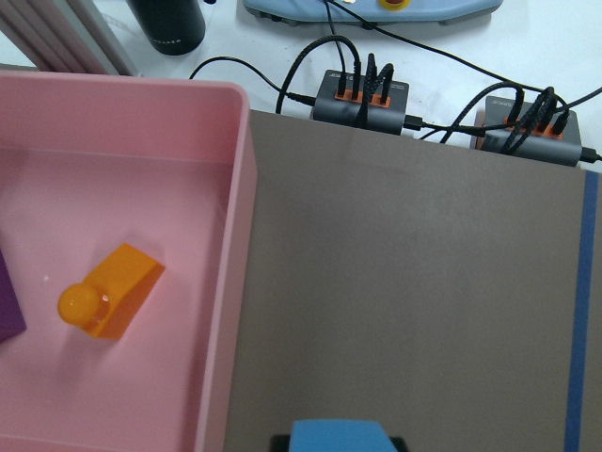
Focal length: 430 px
[request] For the orange block at [101, 305], is its width over 7 centimeters? Return a boolean.
[reply] false
[request] Depth estimate for the black bottle at [172, 24], please. Measure in centimetres.
[reply] 47.3
[request] What is the real-world size of the orange block at [101, 305] at its longest? Measure in centimetres.
[reply] 6.5
